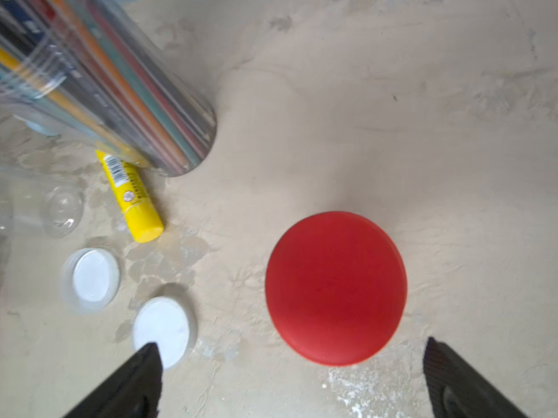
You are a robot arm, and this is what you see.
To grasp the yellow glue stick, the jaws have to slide left.
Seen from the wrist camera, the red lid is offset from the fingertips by 18 millimeters right.
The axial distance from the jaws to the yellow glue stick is 154 millimeters.
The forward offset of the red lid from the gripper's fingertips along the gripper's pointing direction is 45 millimeters.
